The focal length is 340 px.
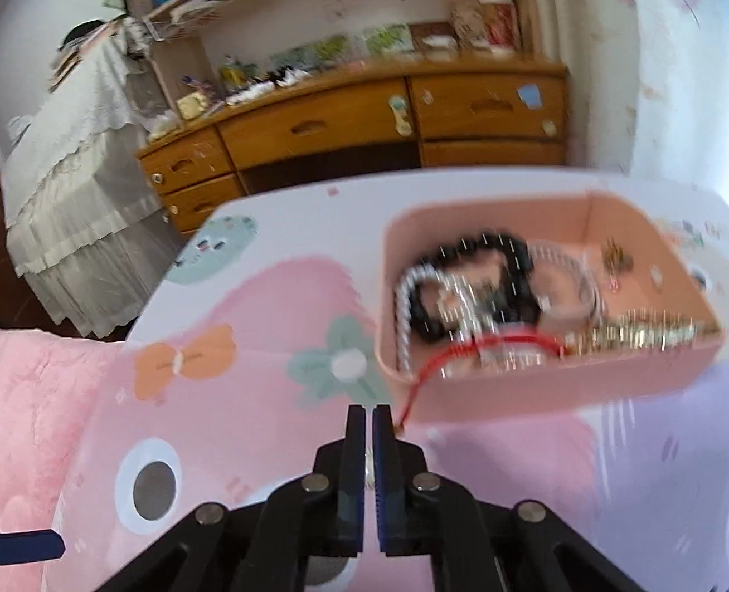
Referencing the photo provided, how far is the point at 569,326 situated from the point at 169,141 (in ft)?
3.359

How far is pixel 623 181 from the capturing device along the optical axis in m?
0.275

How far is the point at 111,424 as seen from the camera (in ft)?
0.662

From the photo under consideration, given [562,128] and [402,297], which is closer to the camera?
[402,297]

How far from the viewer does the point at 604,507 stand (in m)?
0.102

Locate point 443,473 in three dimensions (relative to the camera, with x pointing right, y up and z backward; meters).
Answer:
(0.036, -0.080, -0.138)

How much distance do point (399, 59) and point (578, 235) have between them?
2.578 ft

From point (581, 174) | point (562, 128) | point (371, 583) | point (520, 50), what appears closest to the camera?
point (371, 583)

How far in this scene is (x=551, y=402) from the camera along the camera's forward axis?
0.448ft

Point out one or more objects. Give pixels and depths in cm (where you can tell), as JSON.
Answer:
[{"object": "pink tray", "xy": [533, 387], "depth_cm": 12.7}, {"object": "red cord", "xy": [421, 381]}, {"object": "white-draped bed", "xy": [69, 175]}]

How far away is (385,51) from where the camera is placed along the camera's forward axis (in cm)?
97.2

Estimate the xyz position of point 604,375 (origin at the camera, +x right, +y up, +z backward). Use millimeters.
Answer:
(104, -32, -118)

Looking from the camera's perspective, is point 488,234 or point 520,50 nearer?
point 488,234

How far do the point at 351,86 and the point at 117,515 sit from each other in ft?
2.571

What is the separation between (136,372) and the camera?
0.235 metres

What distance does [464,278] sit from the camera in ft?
0.680

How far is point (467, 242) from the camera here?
0.219 metres

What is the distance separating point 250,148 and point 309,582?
891mm
